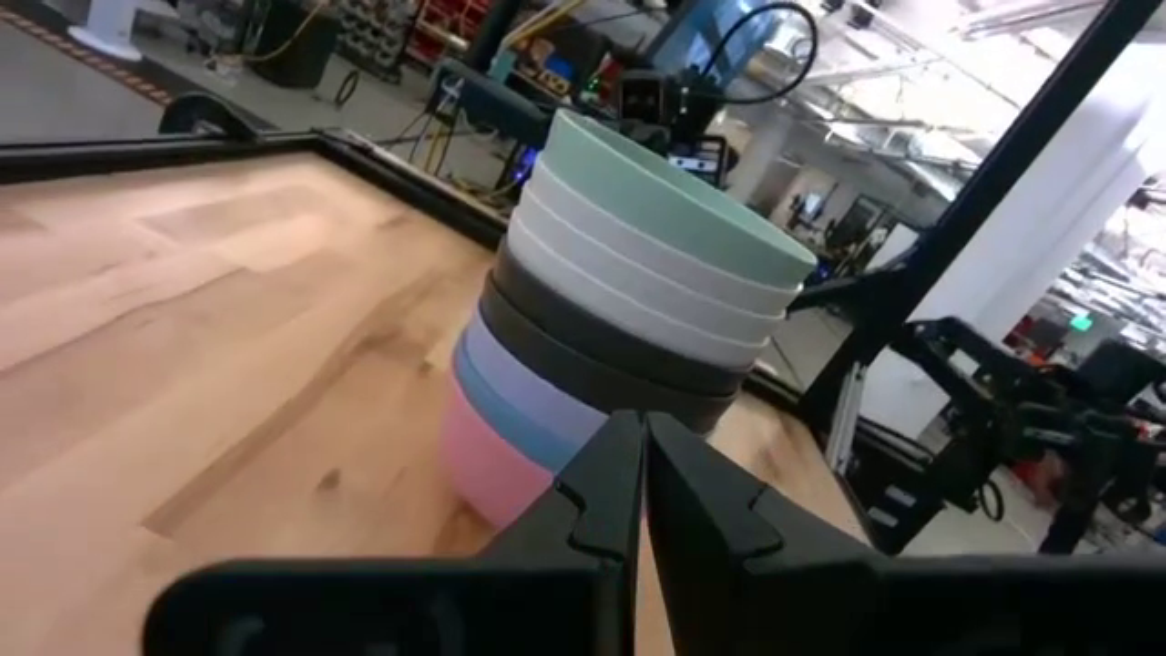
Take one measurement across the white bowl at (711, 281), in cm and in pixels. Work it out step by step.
Actual span ≈ 12.4 cm
Edge pixels: (528, 185), (785, 305)
Span in the image = √((785 − 528)² + (305 − 185)²) = 284 px
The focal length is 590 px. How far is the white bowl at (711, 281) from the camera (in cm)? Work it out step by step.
Depth = focal length × actual span ÷ span in the image = 590 × 12.4 ÷ 284 = 25.8 cm
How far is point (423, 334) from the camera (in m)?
0.379
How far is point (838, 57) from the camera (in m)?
4.253
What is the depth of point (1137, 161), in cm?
292.1
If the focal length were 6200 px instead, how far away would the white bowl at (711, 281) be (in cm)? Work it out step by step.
Depth = focal length × actual span ÷ span in the image = 6200 × 12.4 ÷ 284 = 270.7 cm
